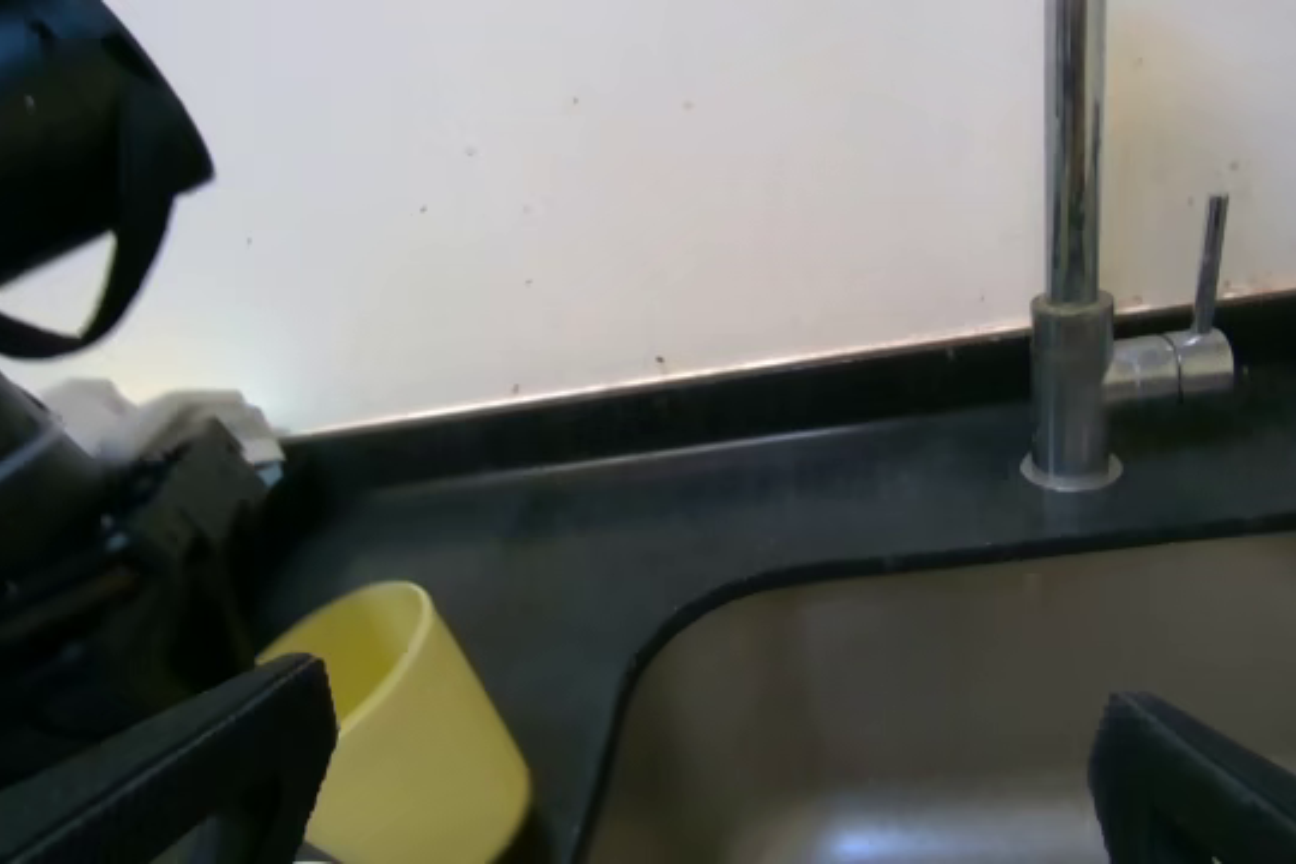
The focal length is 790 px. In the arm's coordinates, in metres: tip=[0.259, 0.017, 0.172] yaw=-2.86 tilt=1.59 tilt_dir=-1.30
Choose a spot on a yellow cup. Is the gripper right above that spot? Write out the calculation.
Yellow cup: at (406, 706)
Going straight down, the gripper lands: below the image
Offset right in the image ≈ -0.115 m
Offset up in the image ≈ 0.102 m
Image right, in the arm's axes = (cos(yaw), sin(yaw)) = (cos(-2.86), sin(-2.86)) = (-0.961, -0.278)
Image up, in the arm's axes = (-sin(yaw), cos(yaw)) = (0.278, -0.961)
Move = offset right * image right + offset up * image up = -0.115 * (-0.961, -0.278) + 0.102 * (0.278, -0.961) = (0.139, -0.066) m
Goal = tip + move = (0.259, 0.017) + (0.139, -0.066) = (0.398, -0.049) m
Distance to move = sqrt(0.139^2 + (-0.066)^2) = 0.154 m
Lined up (within 0.02 m)? 0.154 >= 0.02, so no
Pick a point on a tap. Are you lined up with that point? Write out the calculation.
Tap: at (1074, 289)
Going straight down, the gripper lands: below the image
Offset right in the image ≈ 0.156 m
Offset up in the image ≈ 0.293 m
Image right, in the arm's axes = (cos(yaw), sin(yaw)) = (cos(-2.86), sin(-2.86)) = (-0.961, -0.278)
Image up, in the arm's axes = (-sin(yaw), cos(yaw)) = (0.278, -0.961)
Move = offset right * image right + offset up * image up = 0.156 * (-0.961, -0.278) + 0.293 * (0.278, -0.961) = (-0.068, -0.325) m
Goal = tip + move = (0.259, 0.017) + (-0.068, -0.325) = (0.191, -0.308) m
Distance to move = sqrt((-0.068)^2 + (-0.325)^2) = 0.332 m
Lined up (within 0.02 m)? 0.332 >= 0.02, so no
